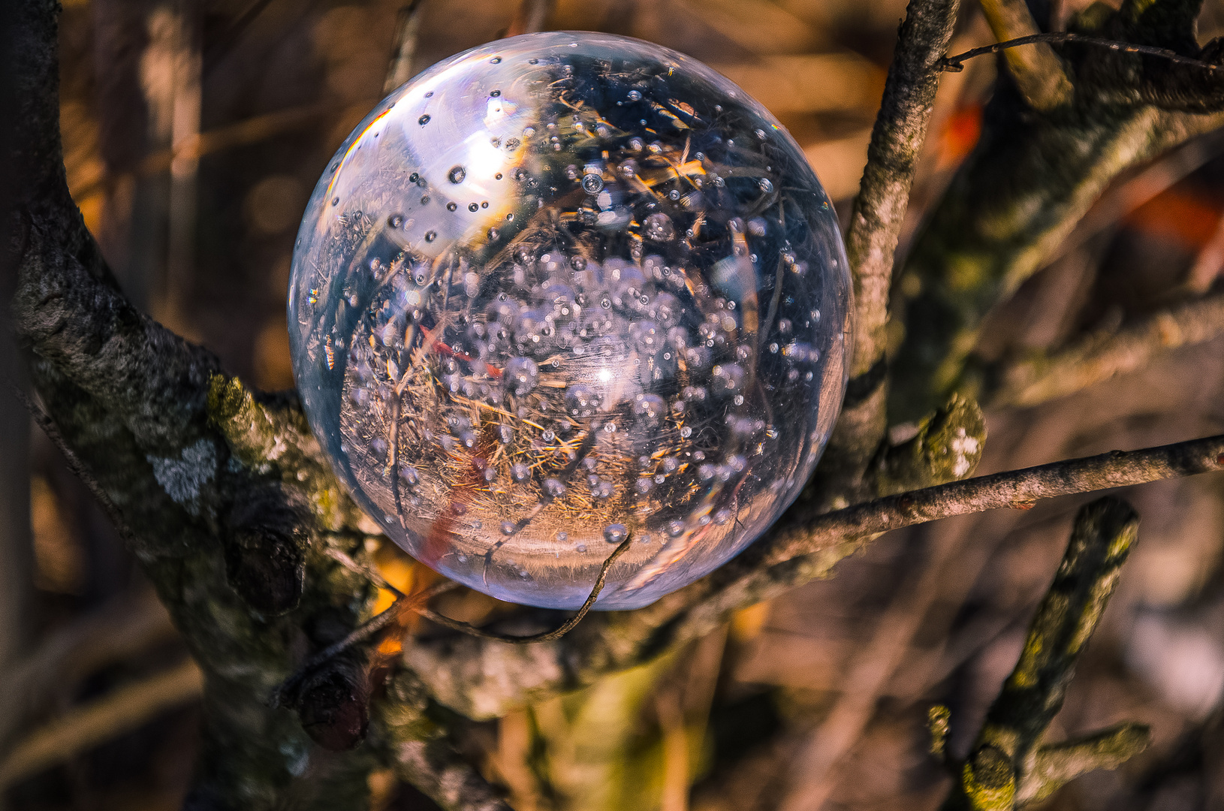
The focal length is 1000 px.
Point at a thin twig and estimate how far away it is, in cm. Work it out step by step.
Pixel: (542, 635)
Opposite edges: (425, 618), (628, 547)
Apparent size = sqrt((628 - 425)^2 + (618 - 547)^2) = 215 px
Real size: about 3.1 cm
Depth = focal length * real size / apparent size = 1000 * 3.1 / 215 = 14.4 cm
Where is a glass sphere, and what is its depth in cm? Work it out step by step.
Pixel: (568, 316)
Opposite edges: (499, 42), (641, 604)
Apparent size = sqrt((641 - 499)^2 + (604 - 42)^2) = 580 px
Real size: about 7.8 cm
Depth = focal length * real size / apparent size = 1000 * 7.8 / 580 = 13.4 cm
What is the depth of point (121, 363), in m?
0.151
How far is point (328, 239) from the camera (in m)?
0.140
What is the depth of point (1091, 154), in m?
0.200
